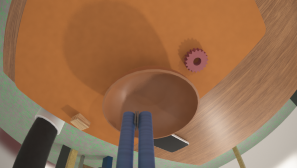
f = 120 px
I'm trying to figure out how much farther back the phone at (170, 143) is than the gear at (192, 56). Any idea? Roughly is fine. 14 cm
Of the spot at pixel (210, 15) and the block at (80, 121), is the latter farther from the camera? Yes
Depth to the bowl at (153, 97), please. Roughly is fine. 23 cm
